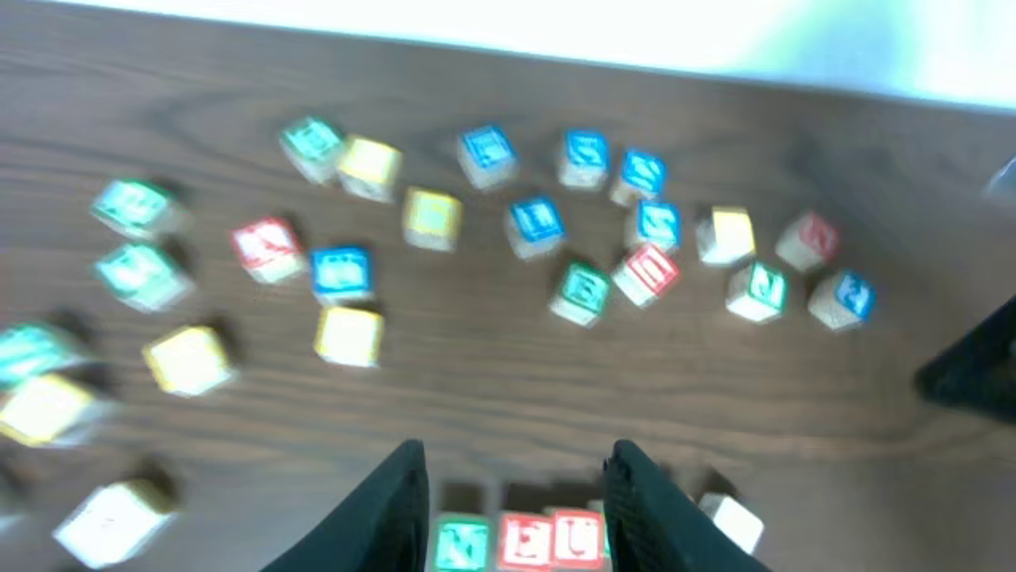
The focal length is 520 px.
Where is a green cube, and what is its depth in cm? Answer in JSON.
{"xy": [143, 277], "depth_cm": 31.5}
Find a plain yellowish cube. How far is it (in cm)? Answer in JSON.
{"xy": [432, 220], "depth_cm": 36.0}
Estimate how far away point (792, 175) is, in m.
0.465
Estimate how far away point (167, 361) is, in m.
0.302
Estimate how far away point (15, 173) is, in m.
0.352
